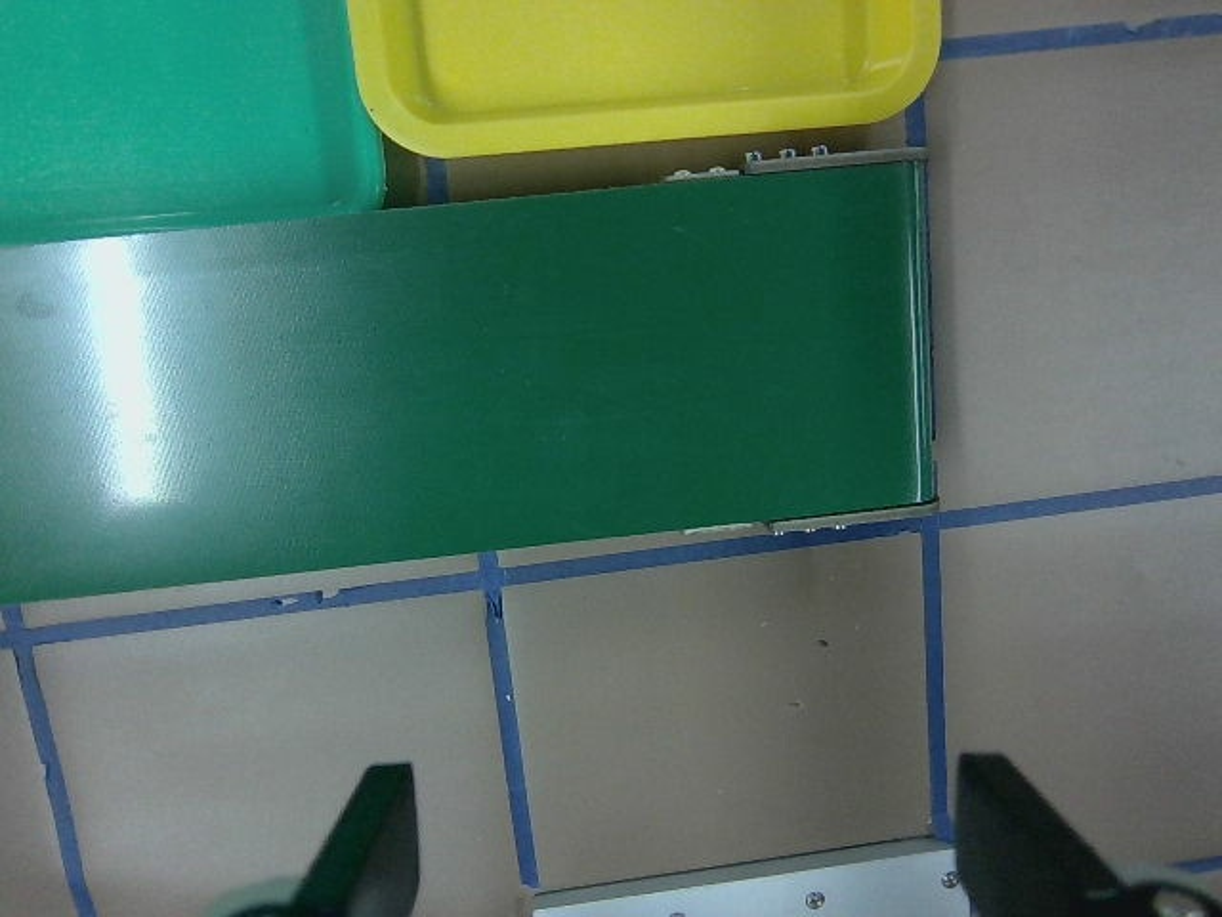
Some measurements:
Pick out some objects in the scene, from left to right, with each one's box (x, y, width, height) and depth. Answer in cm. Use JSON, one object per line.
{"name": "green plastic tray", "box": [0, 0, 384, 245], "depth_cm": 41.0}
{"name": "yellow plastic tray", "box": [349, 0, 590, 157], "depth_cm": 41.7}

